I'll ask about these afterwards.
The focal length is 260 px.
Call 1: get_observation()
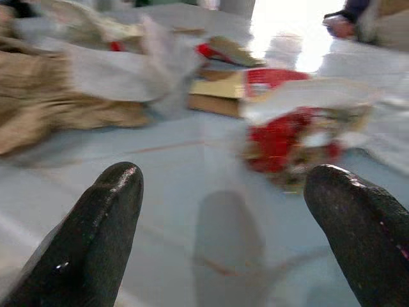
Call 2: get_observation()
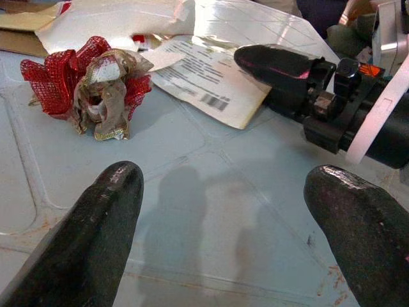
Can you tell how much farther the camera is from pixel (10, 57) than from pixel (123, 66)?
Seen from the camera, pixel (10, 57) lies further off than pixel (123, 66) by about 0.046 m.
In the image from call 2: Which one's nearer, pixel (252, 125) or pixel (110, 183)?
Checking pixel (252, 125) against pixel (110, 183), the one with less depth is pixel (110, 183).
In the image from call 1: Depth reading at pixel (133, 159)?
Along the camera's viewing axis, pixel (133, 159) is 0.179 m out.
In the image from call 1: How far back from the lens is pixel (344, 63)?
The scene depth at pixel (344, 63) is 0.481 m.
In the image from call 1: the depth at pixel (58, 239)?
The range from the camera to pixel (58, 239) is 0.063 m.
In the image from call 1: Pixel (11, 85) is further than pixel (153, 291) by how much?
Depth-wise, pixel (11, 85) exceeds pixel (153, 291) by 0.082 m.
